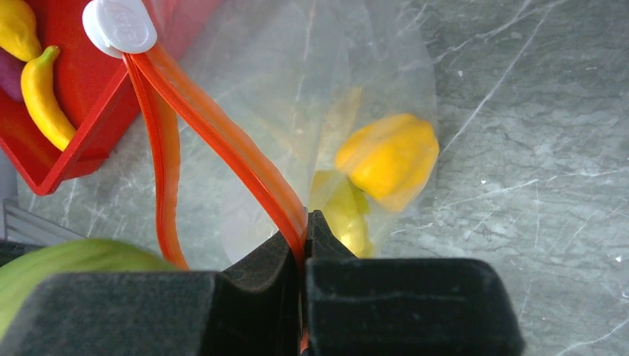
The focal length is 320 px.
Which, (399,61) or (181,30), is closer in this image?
(399,61)

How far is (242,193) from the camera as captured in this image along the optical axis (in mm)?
413

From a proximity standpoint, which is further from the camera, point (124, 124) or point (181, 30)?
point (124, 124)

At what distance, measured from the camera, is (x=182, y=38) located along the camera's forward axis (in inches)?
15.39

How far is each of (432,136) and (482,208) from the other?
0.090 meters

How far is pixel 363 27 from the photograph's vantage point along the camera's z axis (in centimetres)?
32.8

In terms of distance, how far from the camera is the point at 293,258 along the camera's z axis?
0.094 metres

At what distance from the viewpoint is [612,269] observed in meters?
0.294

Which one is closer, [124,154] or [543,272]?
[543,272]

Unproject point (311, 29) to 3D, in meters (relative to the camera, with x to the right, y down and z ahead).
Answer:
(-0.010, -0.158, 0.345)

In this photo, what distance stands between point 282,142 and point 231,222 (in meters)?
0.133

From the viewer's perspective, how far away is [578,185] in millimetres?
291

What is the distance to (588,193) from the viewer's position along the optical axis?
29.0cm

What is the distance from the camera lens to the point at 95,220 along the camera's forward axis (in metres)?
0.513

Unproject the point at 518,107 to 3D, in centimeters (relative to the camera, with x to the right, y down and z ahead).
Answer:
(18.4, -6.4, 29.6)

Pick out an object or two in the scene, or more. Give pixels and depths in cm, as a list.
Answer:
- zipper (223,142): 10.1 cm
- zip-top bag (334,67): 34.4 cm

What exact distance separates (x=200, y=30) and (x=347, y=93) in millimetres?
200

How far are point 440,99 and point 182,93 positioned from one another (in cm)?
27.4
